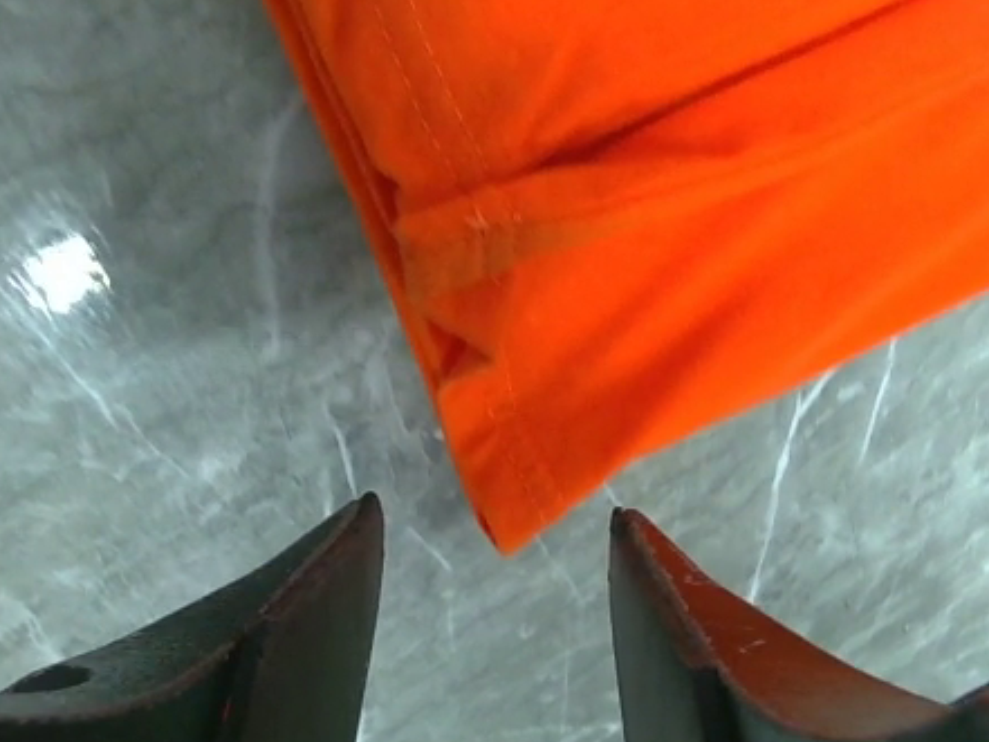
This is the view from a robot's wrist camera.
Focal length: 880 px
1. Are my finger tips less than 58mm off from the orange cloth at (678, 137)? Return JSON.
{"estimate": false}
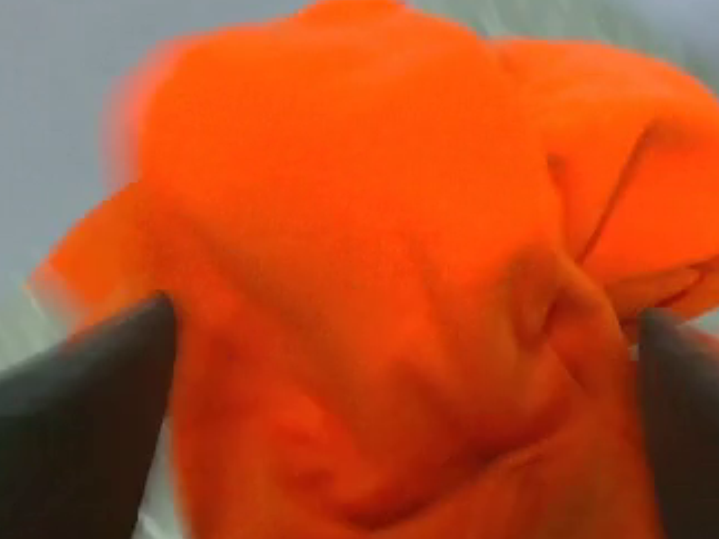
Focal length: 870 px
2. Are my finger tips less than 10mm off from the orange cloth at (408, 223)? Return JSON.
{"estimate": false}
